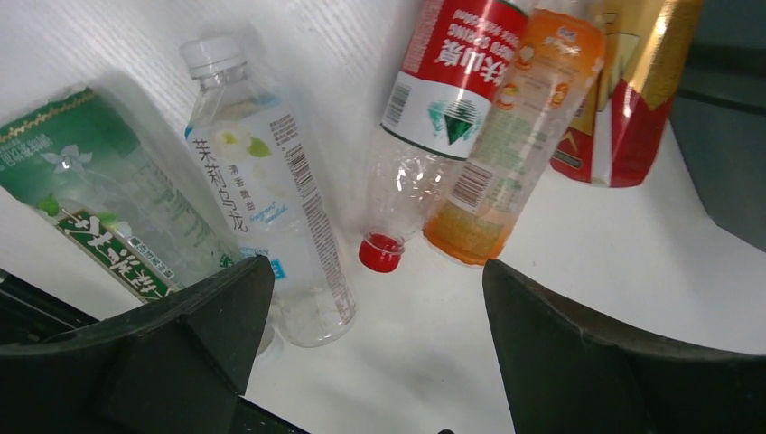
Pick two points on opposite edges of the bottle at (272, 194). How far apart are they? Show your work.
Real size ≈ 20.5 cm
Endpoints: (195, 41), (343, 332)
Apparent size = sqrt((343 - 195)^2 + (332 - 41)^2) = 326 px
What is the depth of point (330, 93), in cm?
26.8
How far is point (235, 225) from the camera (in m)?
0.238
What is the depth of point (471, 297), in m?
0.396
